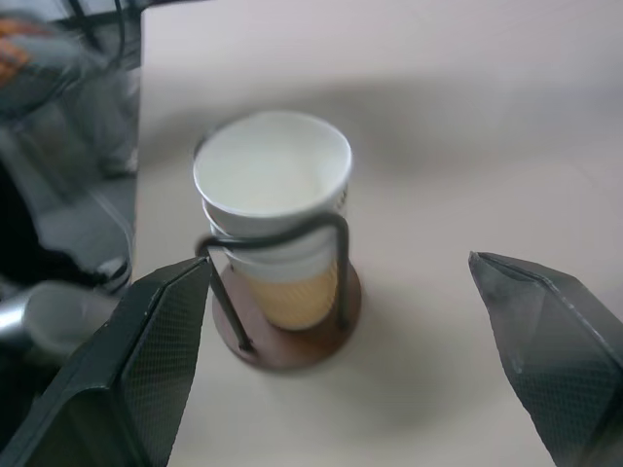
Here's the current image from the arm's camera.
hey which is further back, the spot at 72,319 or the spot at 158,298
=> The spot at 72,319
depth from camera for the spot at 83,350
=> About 6.1 centimeters
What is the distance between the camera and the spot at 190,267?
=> About 8.9 centimeters
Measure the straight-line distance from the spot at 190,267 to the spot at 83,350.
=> About 3.1 centimeters
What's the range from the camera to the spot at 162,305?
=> About 7.0 centimeters
